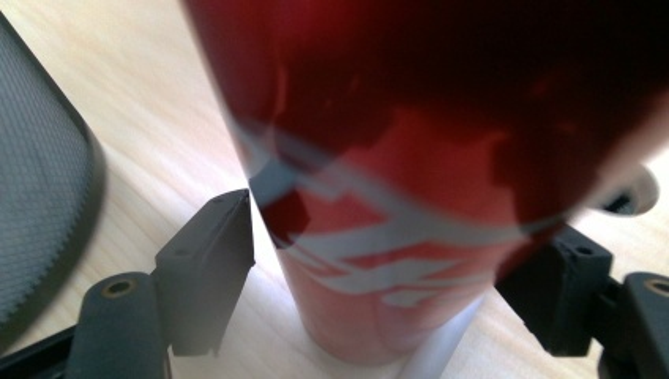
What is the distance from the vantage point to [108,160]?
0.19 meters

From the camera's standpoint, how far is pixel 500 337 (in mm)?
141

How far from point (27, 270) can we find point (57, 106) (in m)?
0.07

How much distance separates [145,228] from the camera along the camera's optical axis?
169 millimetres

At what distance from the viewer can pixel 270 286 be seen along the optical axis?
153 millimetres

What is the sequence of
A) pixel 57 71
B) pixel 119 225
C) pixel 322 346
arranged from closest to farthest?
pixel 322 346, pixel 119 225, pixel 57 71

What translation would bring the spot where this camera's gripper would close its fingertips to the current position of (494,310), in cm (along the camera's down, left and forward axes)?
(4.4, -6.1, 3.5)

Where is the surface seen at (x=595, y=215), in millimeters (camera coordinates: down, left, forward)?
(13, -133, 172)

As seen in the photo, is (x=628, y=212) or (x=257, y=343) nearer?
(x=257, y=343)

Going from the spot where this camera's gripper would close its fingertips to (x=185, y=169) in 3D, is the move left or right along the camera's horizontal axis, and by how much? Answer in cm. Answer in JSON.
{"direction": "left", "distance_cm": 9.0}

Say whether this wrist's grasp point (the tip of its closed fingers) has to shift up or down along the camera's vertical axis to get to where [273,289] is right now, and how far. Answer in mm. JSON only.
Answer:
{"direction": "down", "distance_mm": 36}

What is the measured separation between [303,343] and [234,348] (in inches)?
1.12

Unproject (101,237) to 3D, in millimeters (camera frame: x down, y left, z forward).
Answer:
(23, 113, 166)

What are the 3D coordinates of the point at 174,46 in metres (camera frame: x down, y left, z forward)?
(-0.106, 0.117, 0.251)

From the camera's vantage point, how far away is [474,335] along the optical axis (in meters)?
0.14

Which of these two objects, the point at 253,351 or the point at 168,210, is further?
the point at 168,210

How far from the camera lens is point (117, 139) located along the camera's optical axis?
0.660 ft

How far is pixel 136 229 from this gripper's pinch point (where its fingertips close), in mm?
121

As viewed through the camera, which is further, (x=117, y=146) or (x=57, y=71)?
(x=57, y=71)

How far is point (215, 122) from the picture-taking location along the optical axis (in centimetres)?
20.9

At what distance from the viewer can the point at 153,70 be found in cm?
23.6

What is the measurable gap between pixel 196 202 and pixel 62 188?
5.6 cm

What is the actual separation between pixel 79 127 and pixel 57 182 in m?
0.04

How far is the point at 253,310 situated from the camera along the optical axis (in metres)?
0.15

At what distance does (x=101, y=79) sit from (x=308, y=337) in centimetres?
21.9

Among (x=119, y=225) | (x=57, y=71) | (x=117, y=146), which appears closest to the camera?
(x=119, y=225)

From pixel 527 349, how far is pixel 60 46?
1.137 ft
